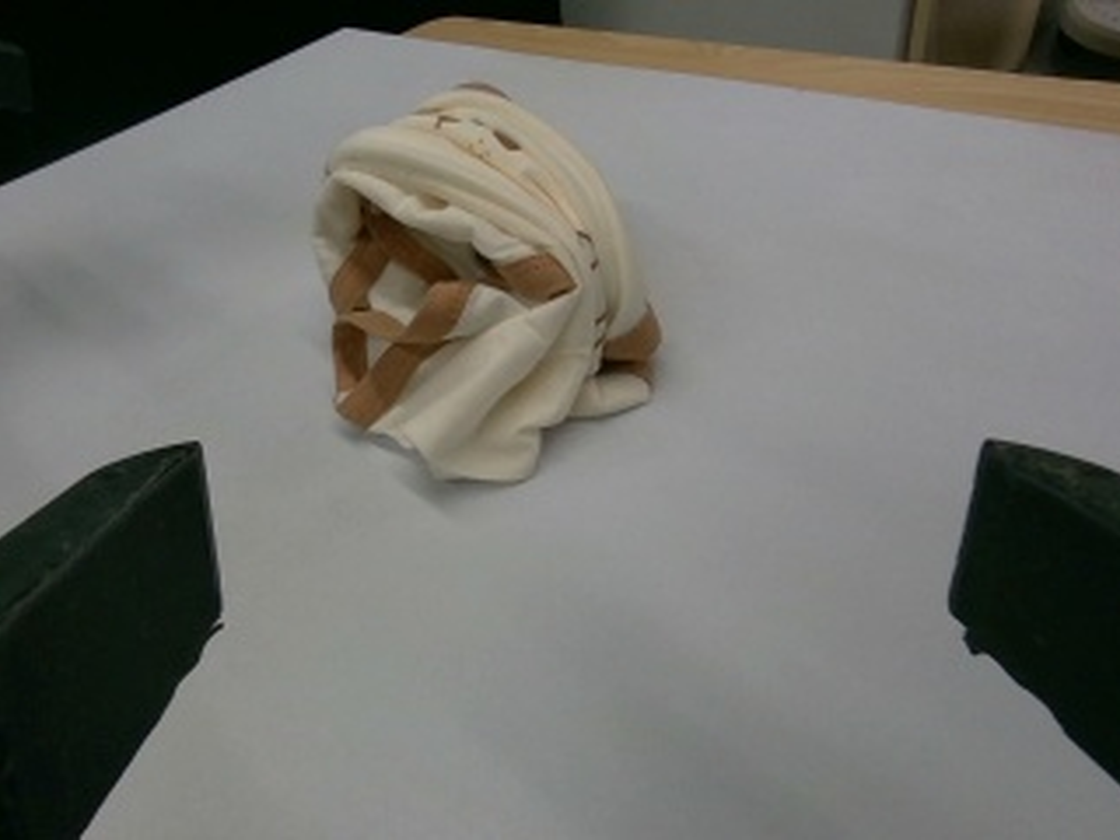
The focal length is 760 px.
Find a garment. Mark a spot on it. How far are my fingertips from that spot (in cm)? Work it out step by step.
Where the fingertips would meet: pixel (573, 463), depth: about 11.2 cm
Garment: pixel (474, 278), depth: about 23.2 cm
Forward = object depth - fingertip depth = 23.2 - 11.2 = 12.0 cm
Right of the fingertips: about -2.1 cm
Down from the fingertips: about -4.9 cm
Straight-line distance = sqrt(forward^2 + right^2 + down^2) = sqrt(12.0^2 + (-2.1)^2 + (-4.9)^2) = 13.1 cm
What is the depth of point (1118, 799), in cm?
13.4
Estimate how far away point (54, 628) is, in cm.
6.4
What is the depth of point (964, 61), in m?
1.366
